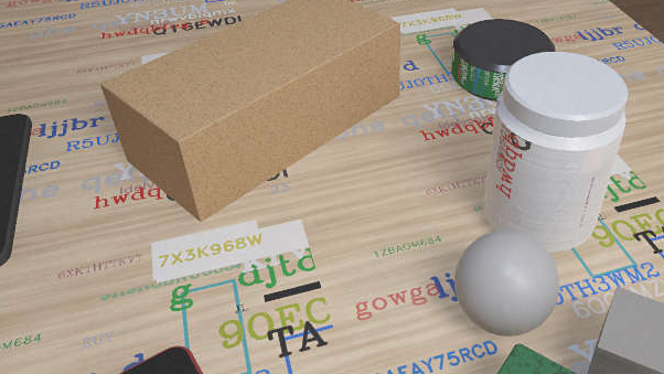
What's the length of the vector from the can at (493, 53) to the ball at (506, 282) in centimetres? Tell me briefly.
Around 24.8cm, point to point.
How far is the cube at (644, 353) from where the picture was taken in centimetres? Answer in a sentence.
The camera is 29.5cm from the cube at (644, 353).
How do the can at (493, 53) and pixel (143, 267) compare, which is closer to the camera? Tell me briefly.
Should be pixel (143, 267).
